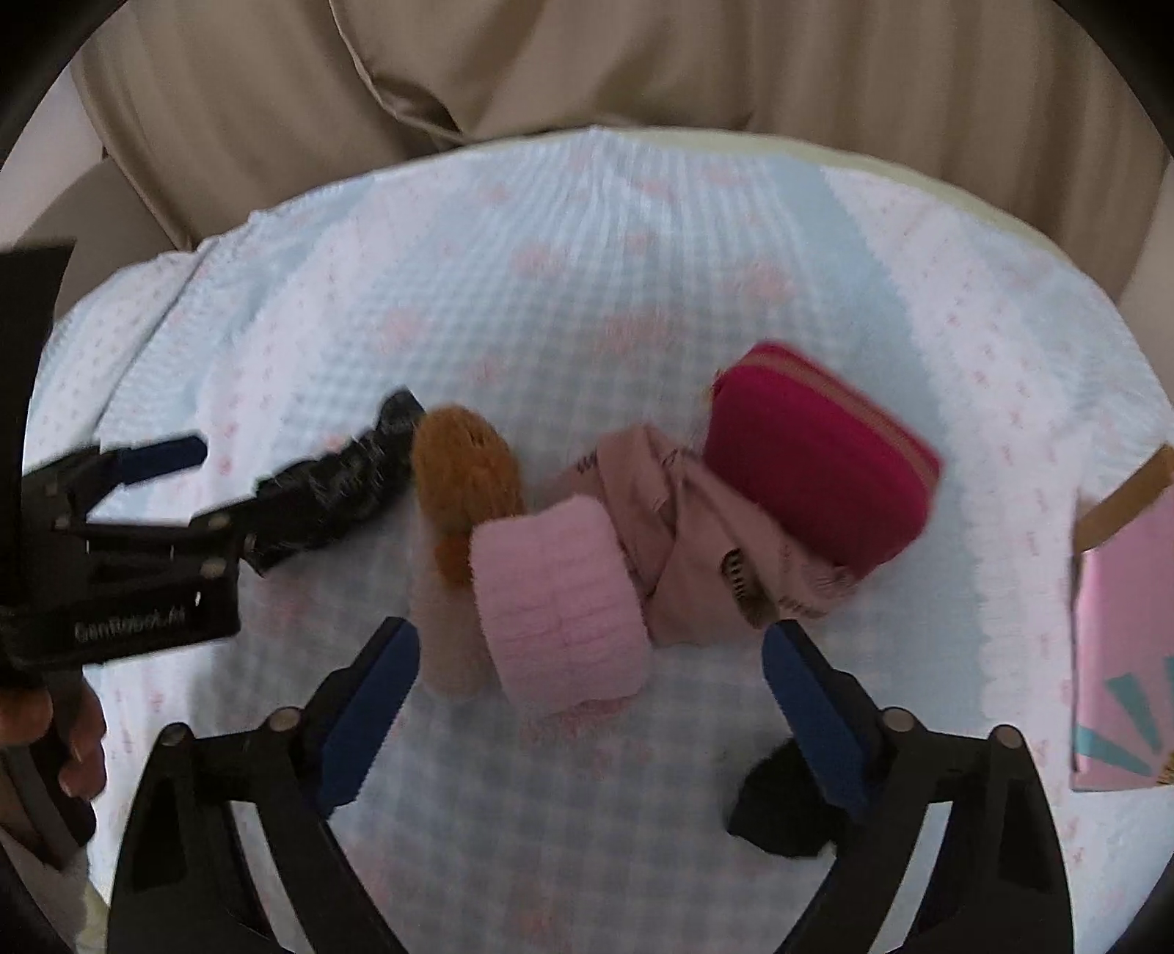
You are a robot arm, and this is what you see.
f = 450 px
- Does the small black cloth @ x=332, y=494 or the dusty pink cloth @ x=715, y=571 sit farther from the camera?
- The small black cloth
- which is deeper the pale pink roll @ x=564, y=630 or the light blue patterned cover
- The light blue patterned cover
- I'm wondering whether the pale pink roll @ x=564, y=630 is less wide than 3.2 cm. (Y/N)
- N
